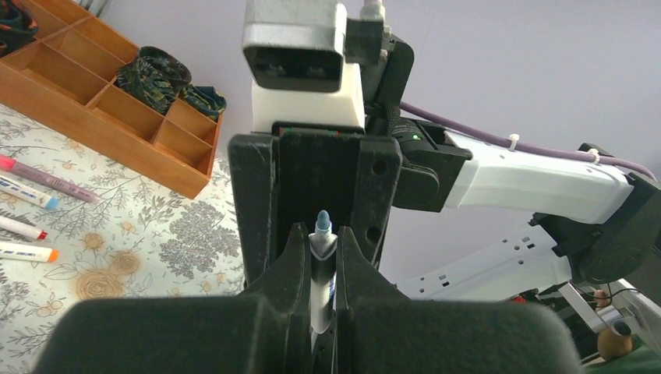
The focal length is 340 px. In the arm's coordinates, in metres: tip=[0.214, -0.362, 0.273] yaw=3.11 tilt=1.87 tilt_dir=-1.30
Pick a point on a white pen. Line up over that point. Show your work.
White pen: at (15, 251)
Where the gripper would land: below the image
Gap right in the image ≈ -0.132 m
Gap up in the image ≈ 0.111 m
Image right, in the arm's axes = (cos(yaw), sin(yaw)) = (cos(3.11), sin(3.11)) = (-1.000, 0.032)
Image up, in the arm's axes = (-sin(yaw), cos(yaw)) = (-0.032, -1.000)
Move = gap right × image right + gap up × image up = -0.132 × (-1.000, 0.032) + 0.111 × (-0.032, -1.000) = (0.128, -0.115) m
Target = tip + move = (0.214, -0.362) + (0.128, -0.115) = (0.342, -0.477) m
Length of the move = √(0.128² + (-0.115)²) = 0.172 m
Lined up already (within 0.02 m)? 0.172 ≥ 0.02, so no
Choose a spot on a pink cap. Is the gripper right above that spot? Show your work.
Pink cap: at (8, 161)
Where the gripper would land: below the image
Gap right in the image ≈ -0.205 m
Gap up in the image ≈ 0.187 m
Image right, in the arm's axes = (cos(yaw), sin(yaw)) = (cos(3.11), sin(3.11)) = (-1.000, 0.032)
Image up, in the arm's axes = (-sin(yaw), cos(yaw)) = (-0.032, -1.000)
Move = gap right × image right + gap up × image up = -0.205 × (-1.000, 0.032) + 0.187 × (-0.032, -1.000) = (0.199, -0.194) m
Target = tip + move = (0.214, -0.362) + (0.199, -0.194) = (0.413, -0.556) m
Length of the move = √(0.199² + (-0.194)²) = 0.278 m
Lined up (within 0.02 m)? 0.278 ≥ 0.02, so no
